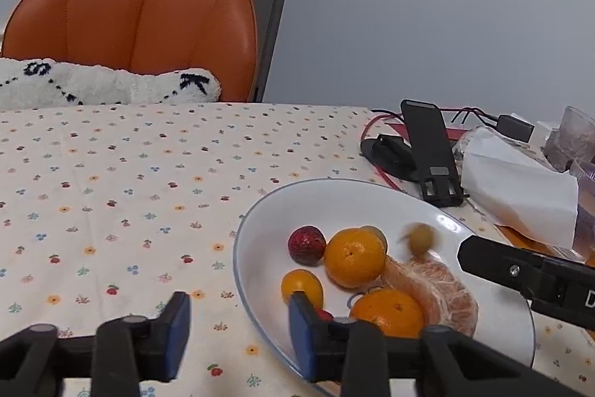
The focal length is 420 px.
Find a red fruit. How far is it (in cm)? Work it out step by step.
Pixel: (307, 243)
Edges: (288, 245), (326, 245)
Apparent size = 326 − 288 = 38 px
Real size ≈ 2.5 cm
Distance = focal length × real size / apparent size = 420 × 2.5 / 38 = 27.6 cm
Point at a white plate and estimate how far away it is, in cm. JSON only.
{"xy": [332, 205], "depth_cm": 30.8}
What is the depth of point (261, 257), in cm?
25.3
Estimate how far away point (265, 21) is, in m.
1.686
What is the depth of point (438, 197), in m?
0.386
